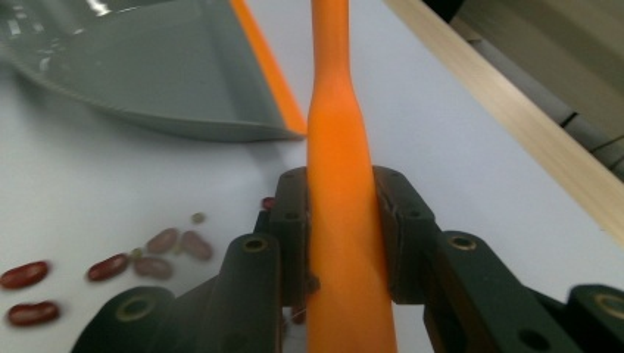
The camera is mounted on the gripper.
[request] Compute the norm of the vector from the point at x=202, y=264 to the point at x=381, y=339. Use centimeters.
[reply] Estimated: 9.5 centimeters.
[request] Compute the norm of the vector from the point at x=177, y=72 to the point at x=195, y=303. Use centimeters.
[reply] Estimated: 18.8 centimeters.
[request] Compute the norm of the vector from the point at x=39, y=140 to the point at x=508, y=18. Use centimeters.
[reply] Estimated: 151.1 centimeters.
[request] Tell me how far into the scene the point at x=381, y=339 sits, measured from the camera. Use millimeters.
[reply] It's about 74 millimeters away.
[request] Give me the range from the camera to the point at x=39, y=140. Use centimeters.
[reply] 16.4 centimeters.
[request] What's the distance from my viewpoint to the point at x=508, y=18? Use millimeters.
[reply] That's 1224 millimeters.
